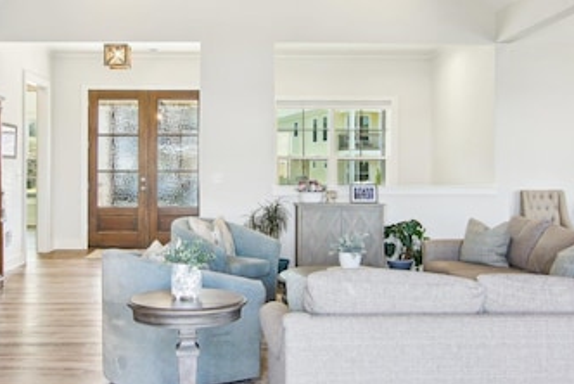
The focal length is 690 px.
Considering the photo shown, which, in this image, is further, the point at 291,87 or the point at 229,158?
the point at 291,87

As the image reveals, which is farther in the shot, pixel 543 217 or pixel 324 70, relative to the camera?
pixel 324 70

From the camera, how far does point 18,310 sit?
6008 millimetres

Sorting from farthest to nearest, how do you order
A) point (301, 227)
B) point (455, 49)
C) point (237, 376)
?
point (455, 49), point (301, 227), point (237, 376)

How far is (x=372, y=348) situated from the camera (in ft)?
8.38

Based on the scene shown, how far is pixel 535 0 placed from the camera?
658cm

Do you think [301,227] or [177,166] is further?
[177,166]

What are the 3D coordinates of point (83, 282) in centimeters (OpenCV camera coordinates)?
(-218, 97, 733)

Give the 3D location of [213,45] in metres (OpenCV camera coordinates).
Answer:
(-0.79, -1.57, 7.29)

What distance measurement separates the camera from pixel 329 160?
970 centimetres

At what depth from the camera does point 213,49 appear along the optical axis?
7.30 m

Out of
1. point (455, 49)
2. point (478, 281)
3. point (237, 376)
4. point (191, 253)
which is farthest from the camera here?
point (455, 49)

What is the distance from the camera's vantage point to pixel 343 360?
2.55 meters

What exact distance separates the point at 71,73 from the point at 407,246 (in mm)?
5301

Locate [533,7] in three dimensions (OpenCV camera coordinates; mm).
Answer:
(2335, -1758, 6613)

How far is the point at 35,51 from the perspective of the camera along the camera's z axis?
28.5 feet

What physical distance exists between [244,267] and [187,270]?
237cm

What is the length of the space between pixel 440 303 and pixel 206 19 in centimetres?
530

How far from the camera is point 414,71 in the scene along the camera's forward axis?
969 centimetres

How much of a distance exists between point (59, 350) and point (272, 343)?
2.50m

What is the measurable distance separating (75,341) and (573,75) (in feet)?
19.7

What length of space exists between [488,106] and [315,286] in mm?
5817

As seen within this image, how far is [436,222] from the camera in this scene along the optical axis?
25.2ft
